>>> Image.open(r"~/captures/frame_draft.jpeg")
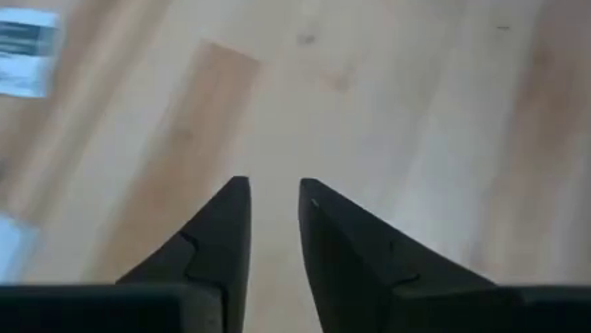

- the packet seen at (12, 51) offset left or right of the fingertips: Left by 0.15 m
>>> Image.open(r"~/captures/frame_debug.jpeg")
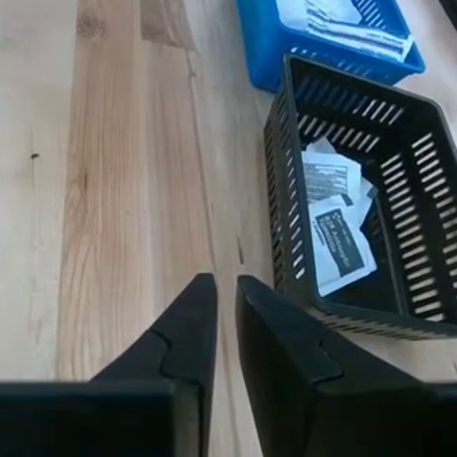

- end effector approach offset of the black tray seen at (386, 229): 0.16 m
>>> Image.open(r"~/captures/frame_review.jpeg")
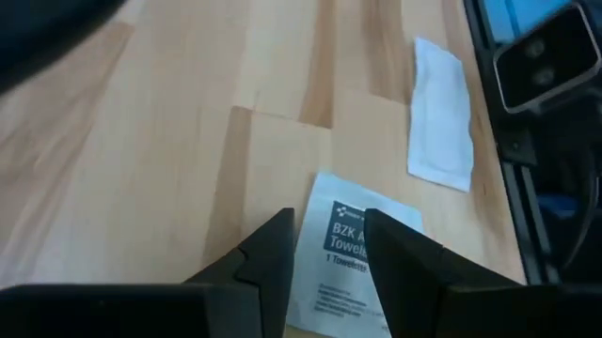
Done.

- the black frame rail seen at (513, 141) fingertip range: 0.11 m
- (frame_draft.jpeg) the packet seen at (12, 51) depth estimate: 0.26 m
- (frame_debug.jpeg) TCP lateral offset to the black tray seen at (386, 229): Right by 0.11 m
